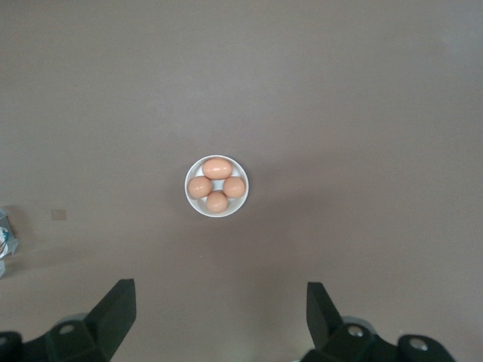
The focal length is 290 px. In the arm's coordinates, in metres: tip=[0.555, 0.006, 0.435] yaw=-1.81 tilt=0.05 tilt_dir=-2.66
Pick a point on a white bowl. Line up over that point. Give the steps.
White bowl: pixel (195, 171)
Going straight down, the gripper lands at: (229, 183)
Error right in the picture ~ -0.066 m
Error up in the picture ~ 0.020 m
Picture right, in the arm's axes = (cos(yaw), sin(yaw)) = (cos(-1.81), sin(-1.81)) = (-0.237, -0.972)
Picture up, in the arm's axes = (-sin(yaw), cos(yaw)) = (0.972, -0.237)
Move = error right * picture right + error up * picture up = -0.066 * (-0.237, -0.972) + 0.020 * (0.972, -0.237) = (0.035, 0.059) m
Target = tip + move = (0.555, 0.006) + (0.035, 0.059) = (0.590, 0.065) m
Length of the move = sqrt(0.035**2 + 0.059**2) = 0.069 m
Lined up before moving (within 0.02 m)? 0.069 >= 0.02, so no
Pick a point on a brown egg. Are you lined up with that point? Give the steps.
Brown egg: pixel (216, 169)
Going straight down, the gripper lands at: (229, 183)
Error right in the picture ~ -0.022 m
Error up in the picture ~ 0.026 m
Picture right, in the arm's axes = (cos(yaw), sin(yaw)) = (cos(-1.81), sin(-1.81)) = (-0.237, -0.972)
Picture up, in the arm's axes = (-sin(yaw), cos(yaw)) = (0.972, -0.237)
Move = error right * picture right + error up * picture up = -0.022 * (-0.237, -0.972) + 0.026 * (0.972, -0.237) = (0.030, 0.015) m
Target = tip + move = (0.555, 0.006) + (0.030, 0.015) = (0.585, 0.021) m
Length of the move = sqrt(0.030**2 + 0.015**2) = 0.034 m
Lined up (within 0.02 m)? 0.034 >= 0.02, so no
